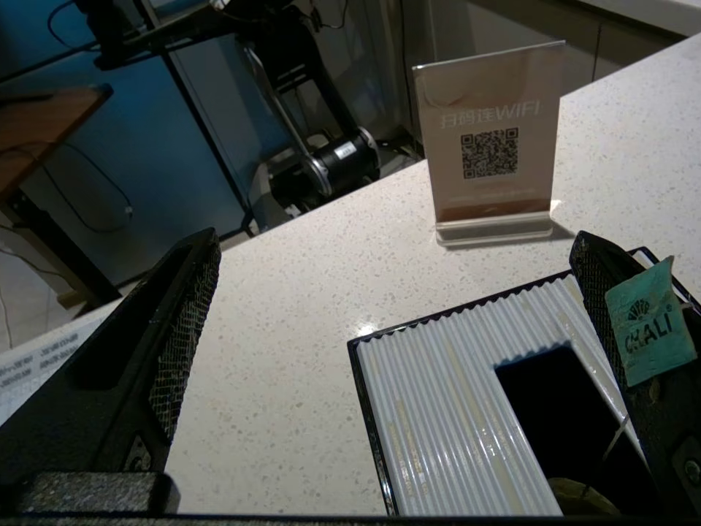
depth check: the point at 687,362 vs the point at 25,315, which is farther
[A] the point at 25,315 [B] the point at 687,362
[A] the point at 25,315
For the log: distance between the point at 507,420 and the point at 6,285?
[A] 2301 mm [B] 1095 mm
[A] 2301 mm
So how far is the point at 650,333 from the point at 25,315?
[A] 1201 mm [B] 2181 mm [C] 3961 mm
[B] 2181 mm
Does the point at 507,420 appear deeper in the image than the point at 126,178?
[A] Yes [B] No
[B] No
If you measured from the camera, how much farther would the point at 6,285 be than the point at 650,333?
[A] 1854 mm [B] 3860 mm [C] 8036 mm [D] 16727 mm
[A] 1854 mm
